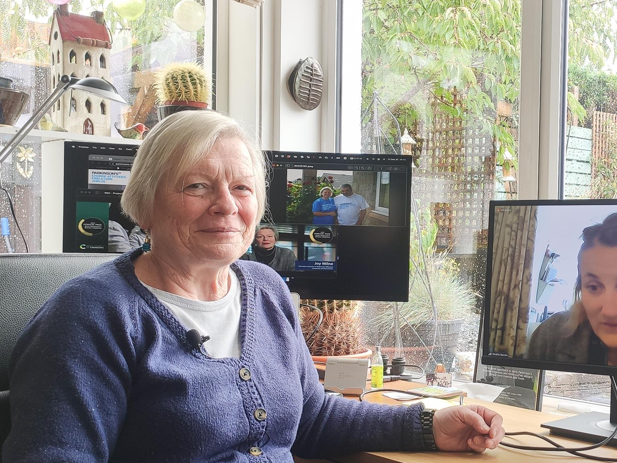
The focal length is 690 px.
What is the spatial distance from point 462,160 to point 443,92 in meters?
0.23

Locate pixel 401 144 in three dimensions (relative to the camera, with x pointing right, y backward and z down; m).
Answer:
(0.32, -2.33, -0.29)

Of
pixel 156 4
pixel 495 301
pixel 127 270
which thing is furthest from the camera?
pixel 156 4

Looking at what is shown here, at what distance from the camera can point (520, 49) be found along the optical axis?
77.4 inches

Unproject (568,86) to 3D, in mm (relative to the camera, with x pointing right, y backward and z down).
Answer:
(713, -1881, -399)

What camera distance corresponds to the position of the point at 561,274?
4.69 feet

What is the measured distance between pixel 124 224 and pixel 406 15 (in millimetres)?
1157

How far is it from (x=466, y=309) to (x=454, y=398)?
0.48m

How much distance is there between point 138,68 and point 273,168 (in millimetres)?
890

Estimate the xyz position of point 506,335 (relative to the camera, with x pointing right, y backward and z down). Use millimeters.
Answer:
(427, -1481, 224)

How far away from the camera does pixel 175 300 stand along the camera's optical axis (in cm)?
129

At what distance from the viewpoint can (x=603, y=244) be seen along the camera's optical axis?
138 cm

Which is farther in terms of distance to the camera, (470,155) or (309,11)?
(309,11)

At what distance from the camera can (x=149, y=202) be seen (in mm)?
1324

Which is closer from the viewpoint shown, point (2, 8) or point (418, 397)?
point (418, 397)

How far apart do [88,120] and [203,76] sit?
40 centimetres

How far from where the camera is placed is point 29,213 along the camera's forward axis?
7.36ft

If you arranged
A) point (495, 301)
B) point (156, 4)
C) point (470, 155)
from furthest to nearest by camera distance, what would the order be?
1. point (156, 4)
2. point (470, 155)
3. point (495, 301)

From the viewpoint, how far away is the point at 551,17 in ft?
6.16

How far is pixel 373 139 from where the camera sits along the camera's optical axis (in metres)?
2.44

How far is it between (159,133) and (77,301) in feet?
1.26

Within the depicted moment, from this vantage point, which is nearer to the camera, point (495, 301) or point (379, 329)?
point (495, 301)

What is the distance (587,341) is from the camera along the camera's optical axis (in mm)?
1391
